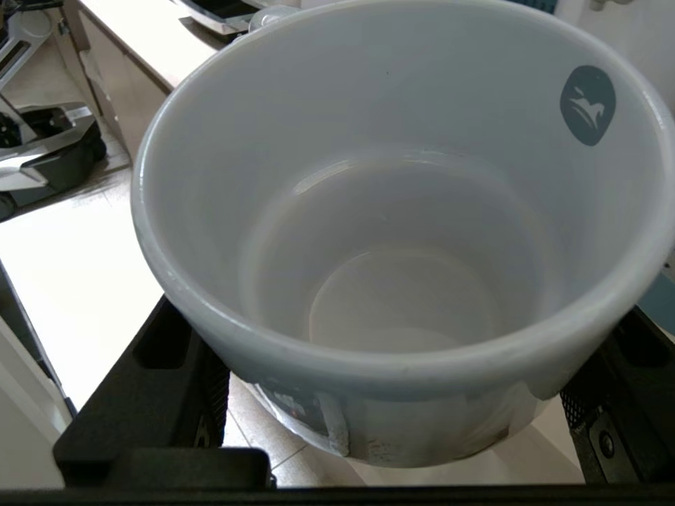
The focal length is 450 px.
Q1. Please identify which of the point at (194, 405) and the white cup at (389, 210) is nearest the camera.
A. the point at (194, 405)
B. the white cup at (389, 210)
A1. A.

